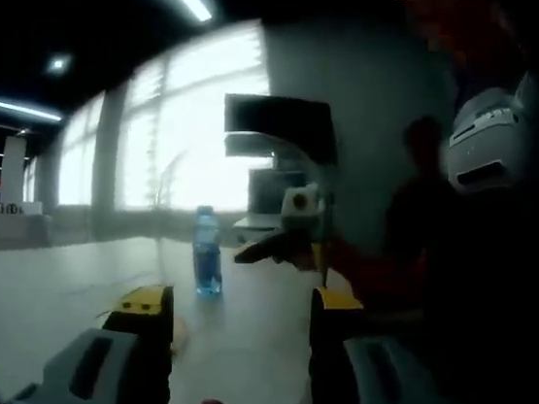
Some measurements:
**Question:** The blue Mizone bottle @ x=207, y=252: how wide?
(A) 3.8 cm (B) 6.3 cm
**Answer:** (B) 6.3 cm

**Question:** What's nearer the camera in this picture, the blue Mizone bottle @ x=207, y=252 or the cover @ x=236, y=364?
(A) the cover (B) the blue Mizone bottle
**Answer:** (A) the cover

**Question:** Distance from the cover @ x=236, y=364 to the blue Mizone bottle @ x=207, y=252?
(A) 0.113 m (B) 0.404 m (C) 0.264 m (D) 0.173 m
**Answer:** (C) 0.264 m

